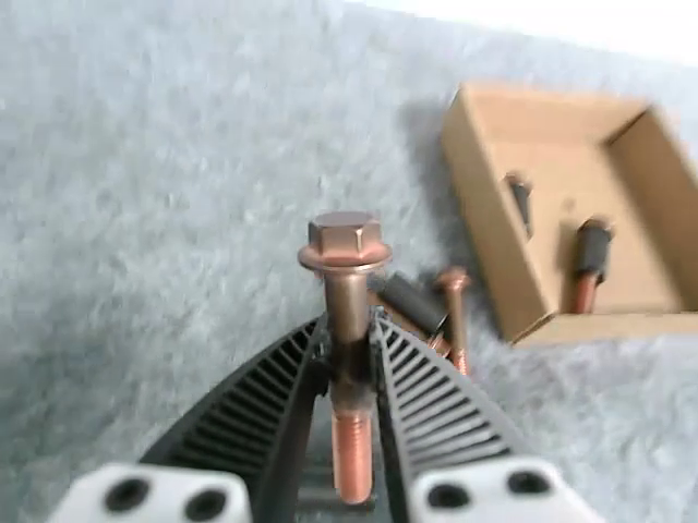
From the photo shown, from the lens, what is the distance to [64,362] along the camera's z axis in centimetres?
19.7

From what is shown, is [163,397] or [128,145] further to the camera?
[128,145]

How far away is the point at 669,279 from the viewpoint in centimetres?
30.6

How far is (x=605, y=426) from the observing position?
0.798 ft

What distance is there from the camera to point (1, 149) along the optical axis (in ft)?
0.777

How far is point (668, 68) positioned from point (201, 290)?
46.1 centimetres

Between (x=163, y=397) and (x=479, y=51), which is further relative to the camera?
(x=479, y=51)

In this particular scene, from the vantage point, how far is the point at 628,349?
0.892 ft

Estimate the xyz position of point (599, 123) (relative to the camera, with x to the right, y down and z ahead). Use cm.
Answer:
(17.0, -9.5, 33.7)

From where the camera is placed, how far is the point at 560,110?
320mm

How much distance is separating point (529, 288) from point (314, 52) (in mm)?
213

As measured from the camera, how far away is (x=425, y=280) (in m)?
0.261

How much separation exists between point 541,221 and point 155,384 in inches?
9.24

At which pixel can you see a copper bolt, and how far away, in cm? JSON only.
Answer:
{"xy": [347, 316], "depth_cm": 11.8}

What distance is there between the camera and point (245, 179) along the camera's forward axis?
0.870 feet

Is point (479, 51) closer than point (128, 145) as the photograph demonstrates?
No

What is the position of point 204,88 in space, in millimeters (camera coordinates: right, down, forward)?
(-85, -103, 291)

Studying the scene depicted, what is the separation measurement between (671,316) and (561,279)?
0.056 m
